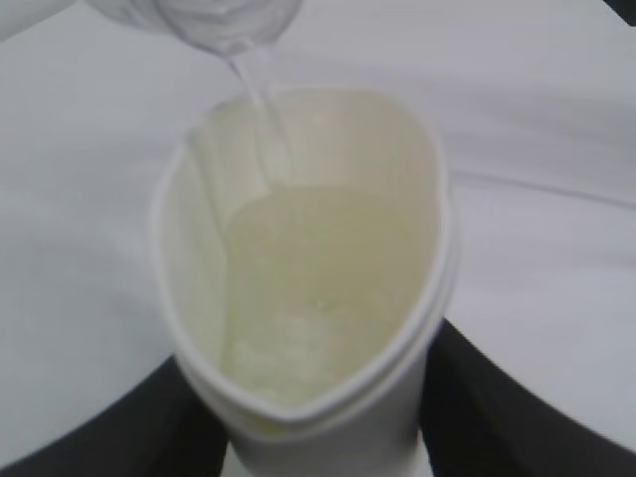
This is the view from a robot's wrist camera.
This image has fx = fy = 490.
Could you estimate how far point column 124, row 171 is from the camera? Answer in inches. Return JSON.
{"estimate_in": 10.5}
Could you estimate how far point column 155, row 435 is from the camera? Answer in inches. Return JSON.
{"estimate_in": 2.8}
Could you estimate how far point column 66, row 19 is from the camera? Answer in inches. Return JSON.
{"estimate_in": 15.9}
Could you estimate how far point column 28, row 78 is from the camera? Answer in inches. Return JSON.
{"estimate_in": 13.1}
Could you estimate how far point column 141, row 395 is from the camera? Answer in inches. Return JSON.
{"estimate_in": 3.3}
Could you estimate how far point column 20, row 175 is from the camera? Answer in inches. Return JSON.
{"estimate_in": 10.2}
